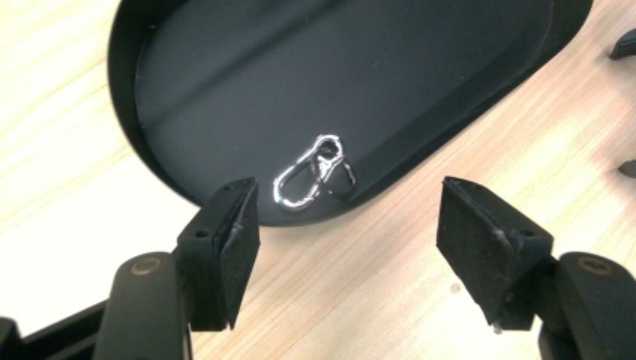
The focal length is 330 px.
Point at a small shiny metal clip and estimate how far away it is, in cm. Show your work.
Position in the image: (323, 156)
Opposite edges: (274, 183), (345, 162)
Apparent size = sqrt((345 - 274)^2 + (183 - 162)^2) = 74 px
Actual size ≈ 4.2 cm
Depth = focal length * actual size / apparent size = 330 * 4.2 / 74 = 18.7 cm
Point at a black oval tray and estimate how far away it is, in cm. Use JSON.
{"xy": [243, 77], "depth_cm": 18.1}
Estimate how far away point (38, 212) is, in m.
0.15
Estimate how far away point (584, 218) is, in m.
0.21
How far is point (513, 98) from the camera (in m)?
0.21
